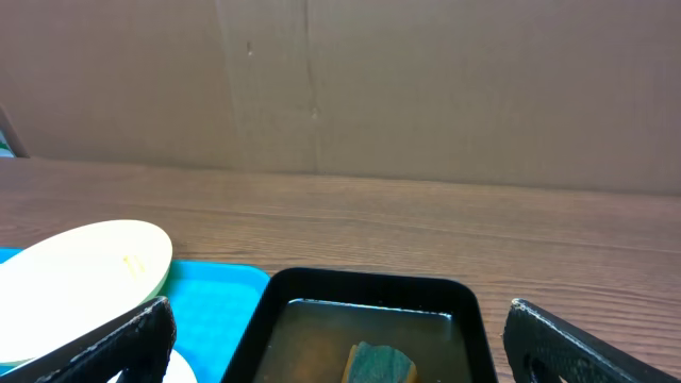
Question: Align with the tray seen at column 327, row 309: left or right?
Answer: left

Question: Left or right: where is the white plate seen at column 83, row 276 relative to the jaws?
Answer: left

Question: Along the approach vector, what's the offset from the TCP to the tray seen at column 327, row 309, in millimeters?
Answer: 190 mm

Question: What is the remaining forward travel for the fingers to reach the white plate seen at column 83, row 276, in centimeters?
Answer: 23.1 cm

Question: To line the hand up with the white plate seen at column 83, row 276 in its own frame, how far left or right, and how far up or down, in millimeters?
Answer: left: 283 mm / down: 173 mm

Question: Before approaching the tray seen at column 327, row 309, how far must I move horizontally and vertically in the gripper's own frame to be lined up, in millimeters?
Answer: left: 11 mm / down: 177 mm

